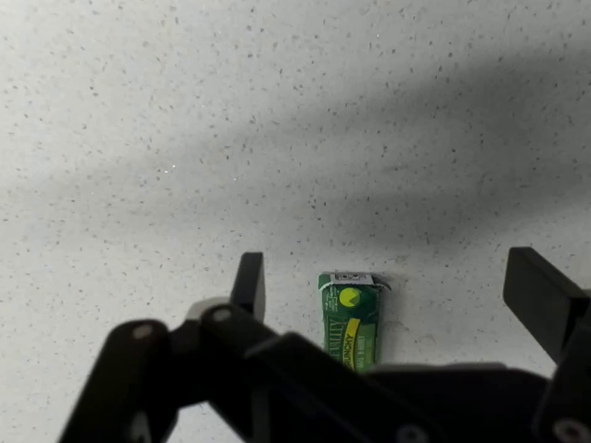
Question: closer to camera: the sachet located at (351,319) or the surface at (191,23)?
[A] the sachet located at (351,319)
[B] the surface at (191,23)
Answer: B

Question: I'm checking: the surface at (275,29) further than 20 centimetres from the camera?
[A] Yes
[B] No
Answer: A

